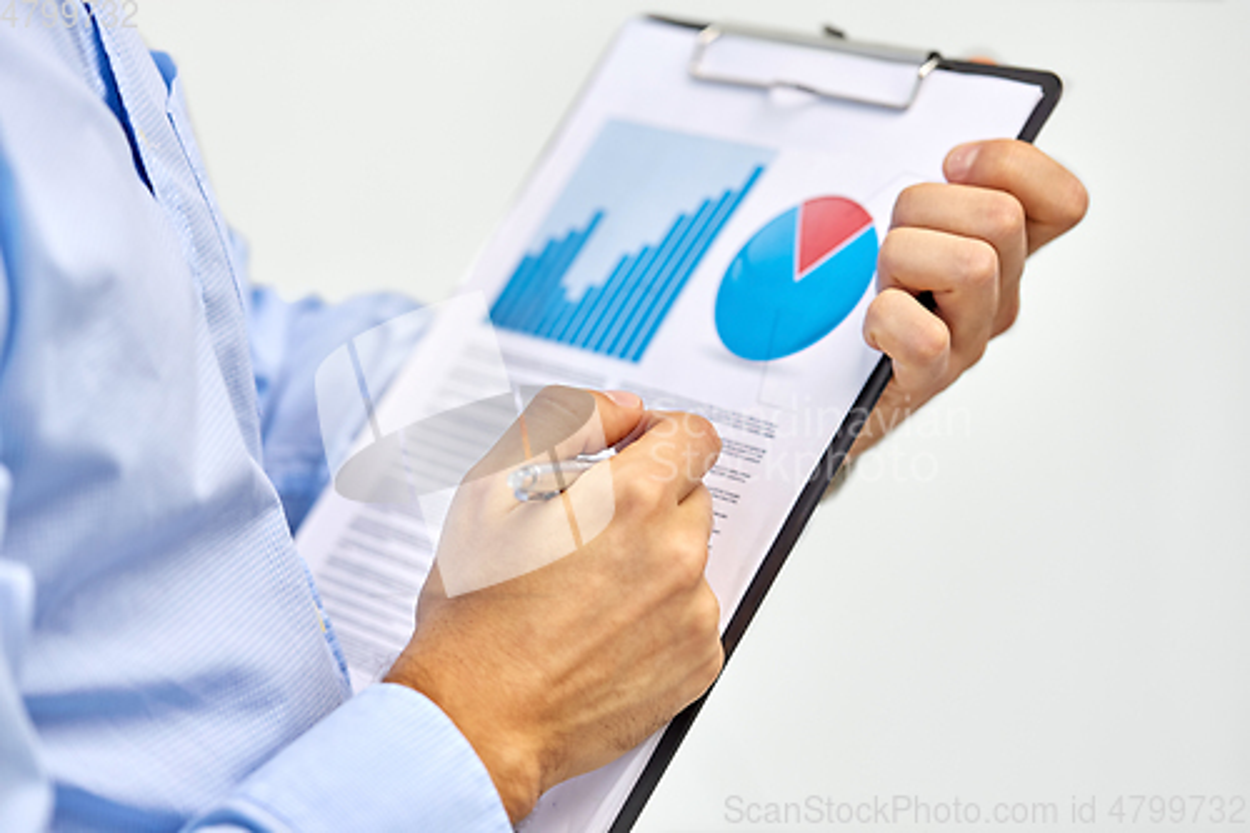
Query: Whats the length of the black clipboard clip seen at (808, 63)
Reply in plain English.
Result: Somewhere around 10.7 cm.
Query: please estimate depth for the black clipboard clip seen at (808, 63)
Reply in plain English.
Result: Maybe 54.8 cm.
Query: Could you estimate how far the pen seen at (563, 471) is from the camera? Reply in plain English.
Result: It's 43.5 cm away.
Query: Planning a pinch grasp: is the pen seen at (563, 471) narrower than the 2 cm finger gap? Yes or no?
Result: Yes.
